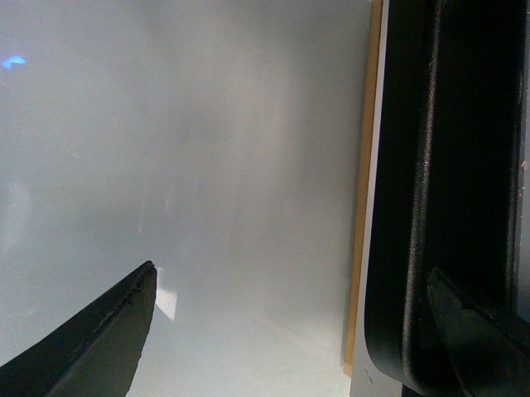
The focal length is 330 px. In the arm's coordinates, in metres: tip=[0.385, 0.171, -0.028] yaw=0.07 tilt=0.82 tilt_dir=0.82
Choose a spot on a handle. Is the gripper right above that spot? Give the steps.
Handle: pixel (422, 208)
Spot straight below the gripper: (149, 237)
Gap right in the image ≈ 0.017 m
Gap up in the image ≈ 0.022 m
Image right, in the arm's axes = (cos(yaw), sin(yaw)) = (cos(0.07), sin(0.07)) = (0.998, 0.070)
Image up, in the arm's axes = (-sin(yaw), cos(yaw)) = (-0.070, 0.998)
Move = gap right · image right + gap up · image up = 0.017 · (0.998, 0.070) + 0.022 · (-0.070, 0.998) = (0.015, 0.023) m
Goal = tip + move = (0.385, 0.171) + (0.015, 0.023) = (0.400, 0.194) m
Distance to move = √(0.015² + 0.023²) = 0.027 m
Lined up (within 0.02 m)? 0.027 ≥ 0.02, so no
